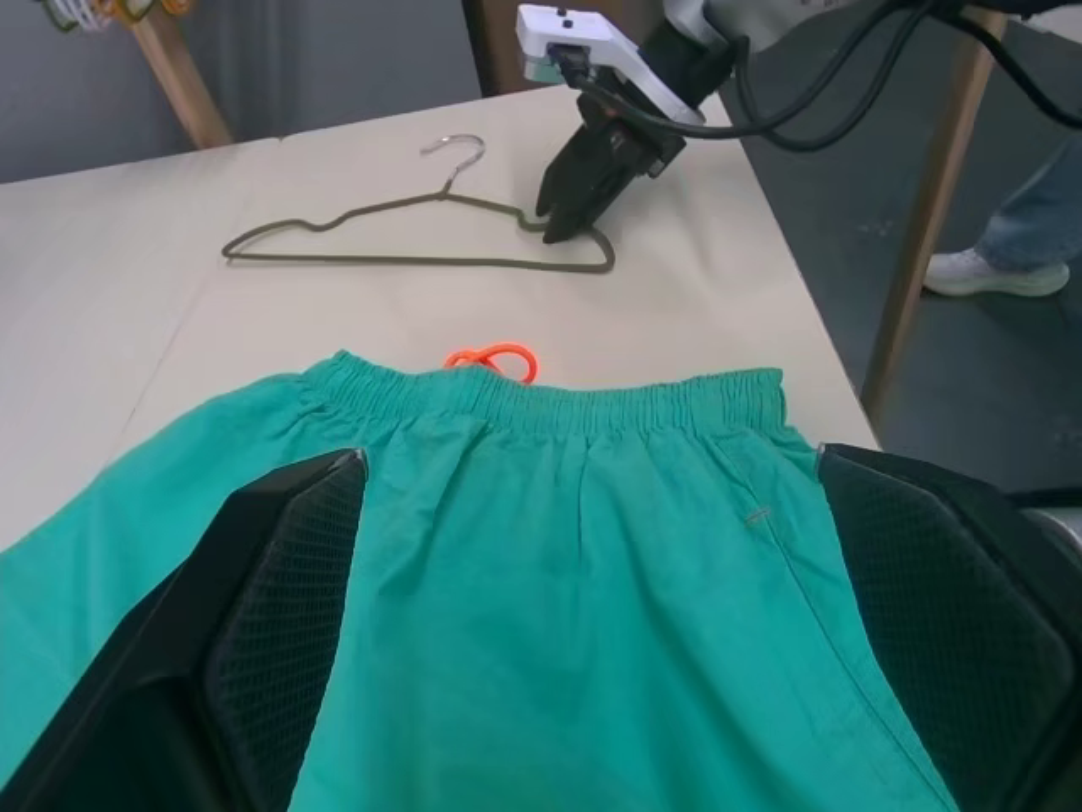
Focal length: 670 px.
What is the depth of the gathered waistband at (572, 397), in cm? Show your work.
Actual span ≈ 21.5 cm
Edge pixels: (313, 387), (784, 406)
Span in pixels = √((784 − 313)² + (406 − 387)²) = 471 px
Depth = focal length × actual span ÷ span in pixels = 670 × 21.5 ÷ 471 = 30.6 cm
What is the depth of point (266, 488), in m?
0.081
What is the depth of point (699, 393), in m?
0.287
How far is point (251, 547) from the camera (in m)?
0.070
